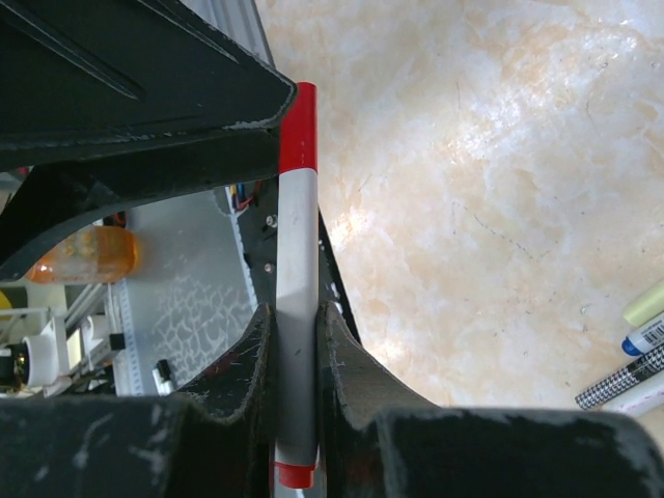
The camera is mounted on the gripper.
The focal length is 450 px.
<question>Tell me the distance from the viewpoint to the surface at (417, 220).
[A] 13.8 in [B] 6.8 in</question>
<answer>[A] 13.8 in</answer>
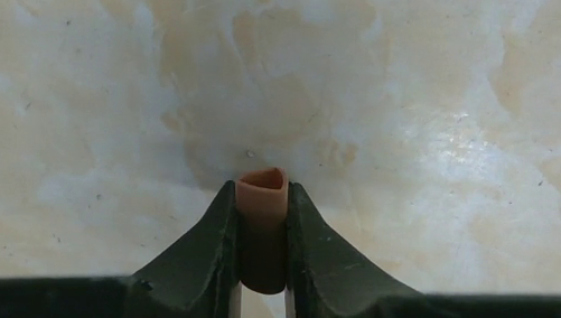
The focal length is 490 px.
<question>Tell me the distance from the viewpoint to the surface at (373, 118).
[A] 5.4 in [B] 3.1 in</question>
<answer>[A] 5.4 in</answer>
